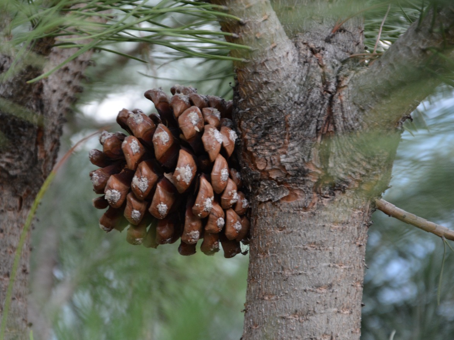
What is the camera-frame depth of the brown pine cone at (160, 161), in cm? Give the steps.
Opposite edges: (182, 86), (182, 255)
True size across the view ≈ 11.1 cm
Size in pixels = 255 − 86 = 169 px
Focal length ≈ 3240 px
Depth = focal length × true size ÷ size in pixels = 3240 × 11.1 ÷ 169 = 212.8 cm
